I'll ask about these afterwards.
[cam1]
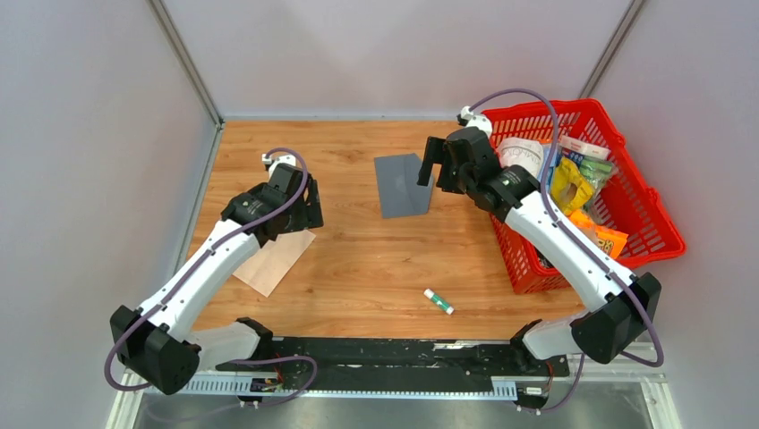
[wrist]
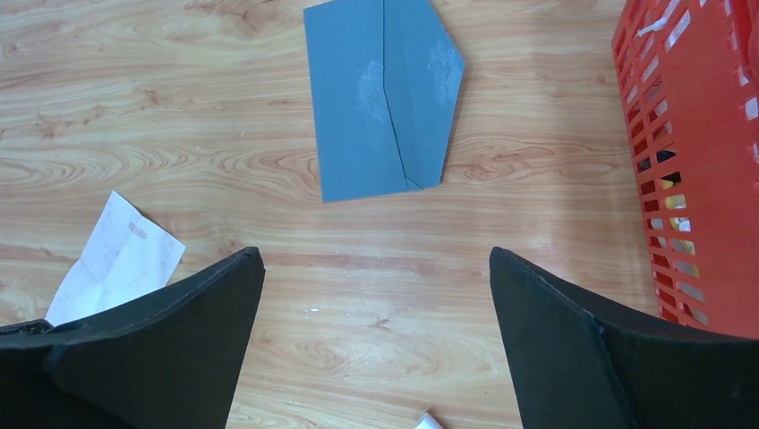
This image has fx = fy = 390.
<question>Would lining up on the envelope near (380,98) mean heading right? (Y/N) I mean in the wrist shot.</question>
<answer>Y.</answer>
